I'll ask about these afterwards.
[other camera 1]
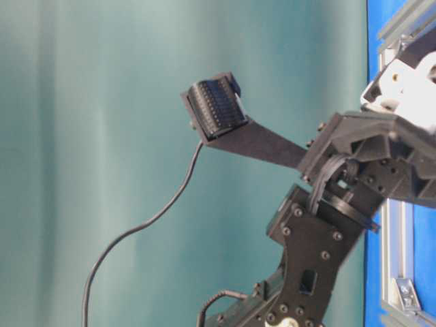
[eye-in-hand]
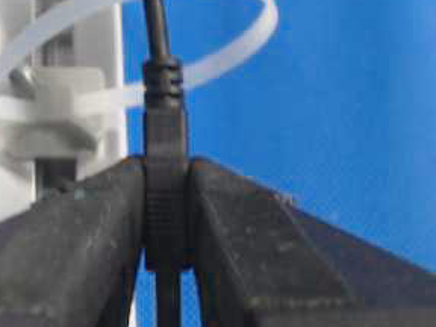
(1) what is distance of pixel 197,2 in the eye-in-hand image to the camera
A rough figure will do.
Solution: About 254 mm.
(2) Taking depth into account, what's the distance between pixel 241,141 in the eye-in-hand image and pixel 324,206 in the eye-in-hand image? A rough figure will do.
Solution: About 26 mm.
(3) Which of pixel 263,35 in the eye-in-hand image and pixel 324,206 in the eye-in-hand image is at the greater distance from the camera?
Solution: Pixel 324,206 in the eye-in-hand image.
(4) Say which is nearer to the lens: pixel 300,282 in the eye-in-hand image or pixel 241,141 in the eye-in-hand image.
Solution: Pixel 300,282 in the eye-in-hand image.
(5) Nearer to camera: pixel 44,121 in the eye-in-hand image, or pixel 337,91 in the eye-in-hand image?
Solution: Pixel 44,121 in the eye-in-hand image.
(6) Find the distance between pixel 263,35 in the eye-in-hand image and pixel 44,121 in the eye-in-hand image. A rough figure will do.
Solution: About 47 mm.
